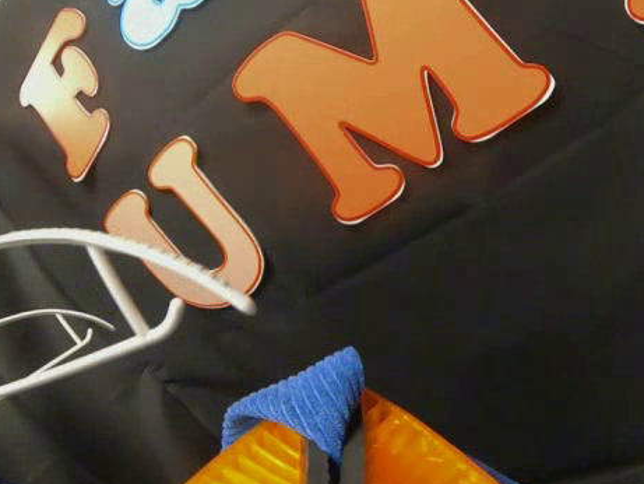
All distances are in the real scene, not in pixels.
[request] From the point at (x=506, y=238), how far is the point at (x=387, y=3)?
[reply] Roughly 39.7 centimeters
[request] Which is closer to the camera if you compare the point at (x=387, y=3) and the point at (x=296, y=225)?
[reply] The point at (x=387, y=3)
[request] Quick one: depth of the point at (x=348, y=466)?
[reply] Roughly 10.2 centimeters
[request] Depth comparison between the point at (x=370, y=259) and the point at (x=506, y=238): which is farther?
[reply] The point at (x=370, y=259)
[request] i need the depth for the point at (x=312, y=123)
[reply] Roughly 61.0 centimeters
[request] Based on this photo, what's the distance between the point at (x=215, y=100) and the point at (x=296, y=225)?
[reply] Roughly 25.8 centimeters
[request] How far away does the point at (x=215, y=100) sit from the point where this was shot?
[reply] Roughly 65.3 centimeters
